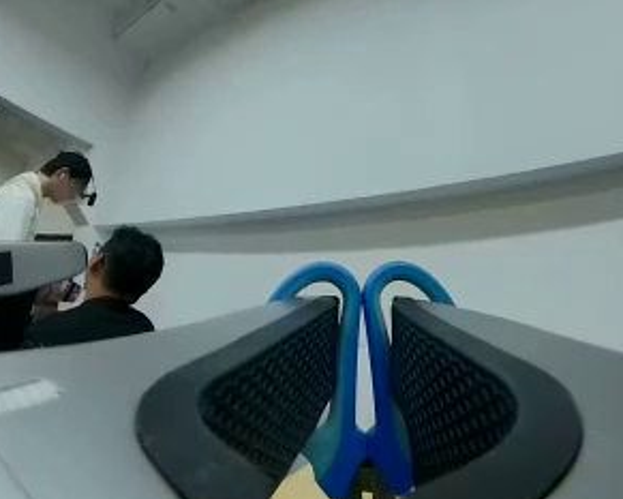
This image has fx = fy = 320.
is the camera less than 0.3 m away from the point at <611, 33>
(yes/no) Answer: no
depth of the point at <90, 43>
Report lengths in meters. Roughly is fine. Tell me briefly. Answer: Relative to the camera, the point at <90, 43> sits at a depth of 2.17 m.
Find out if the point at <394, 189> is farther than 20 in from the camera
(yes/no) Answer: yes
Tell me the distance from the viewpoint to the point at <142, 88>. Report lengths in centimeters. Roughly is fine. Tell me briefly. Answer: Measured from the camera, the point at <142, 88> is 250 cm away.
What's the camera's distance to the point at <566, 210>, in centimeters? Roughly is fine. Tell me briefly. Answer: The point at <566, 210> appears at a camera distance of 79 cm.
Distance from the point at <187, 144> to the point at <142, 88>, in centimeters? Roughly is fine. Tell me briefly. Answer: The real-world distance between the point at <142, 88> and the point at <187, 144> is approximately 132 cm.
